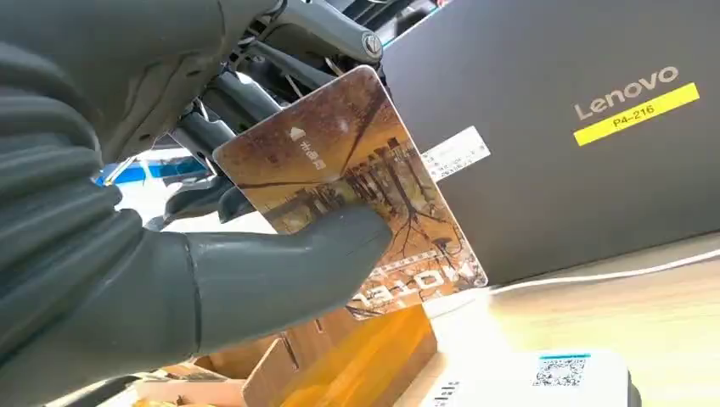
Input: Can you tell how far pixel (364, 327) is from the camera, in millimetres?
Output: That's 228 mm.
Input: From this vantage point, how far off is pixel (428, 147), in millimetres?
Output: About 314 mm.
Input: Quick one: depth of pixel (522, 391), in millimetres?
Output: I'd estimate 135 mm.
